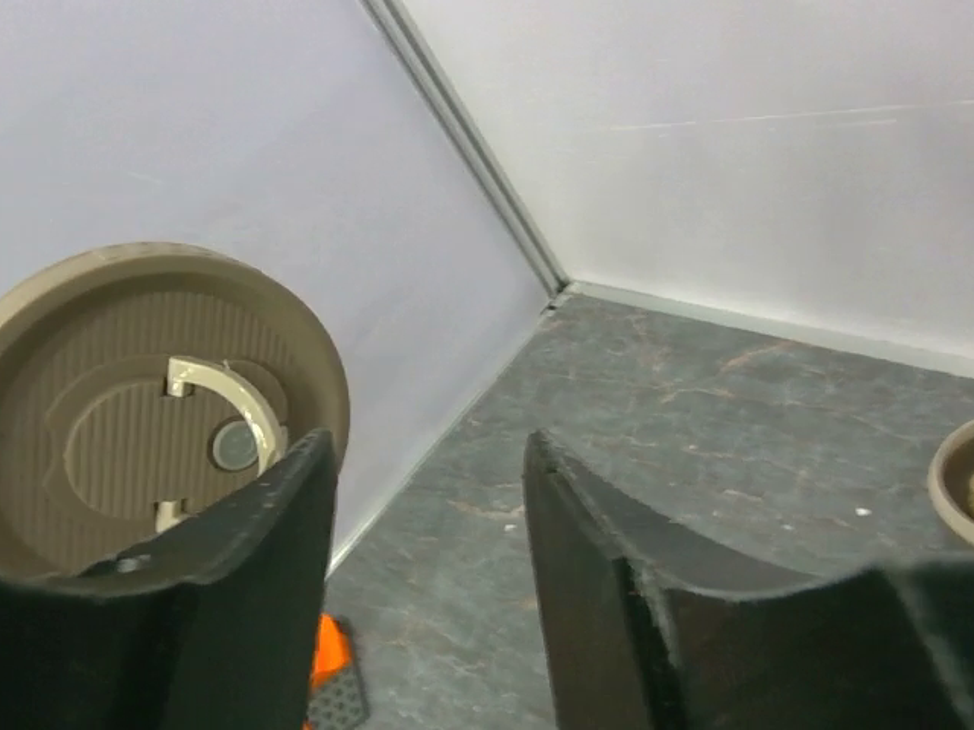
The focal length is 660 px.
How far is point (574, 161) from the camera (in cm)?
75.1
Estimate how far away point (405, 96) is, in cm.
80.3
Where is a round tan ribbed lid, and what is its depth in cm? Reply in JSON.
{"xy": [66, 447], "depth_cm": 17.3}
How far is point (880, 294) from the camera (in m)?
0.58
